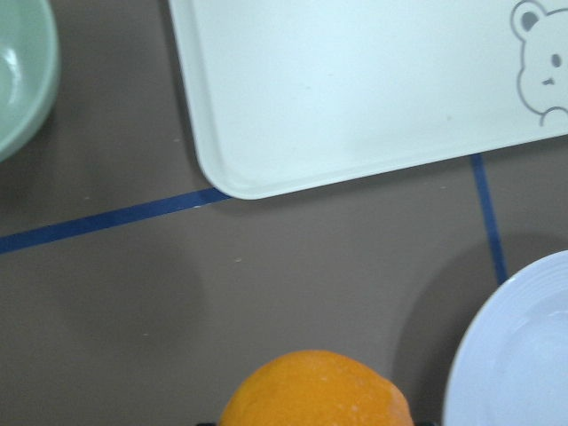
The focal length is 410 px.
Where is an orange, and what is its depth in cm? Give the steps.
Pixel: (306, 388)
Edges: (239, 388), (397, 388)
Size in pixels = 397 - 239 = 158 px
True size ≈ 5.4 cm
Depth = focal length * true size / size in pixels = 410 * 5.4 / 158 = 14.0 cm
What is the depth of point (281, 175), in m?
0.28
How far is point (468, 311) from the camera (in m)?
0.31
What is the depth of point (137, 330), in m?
0.27
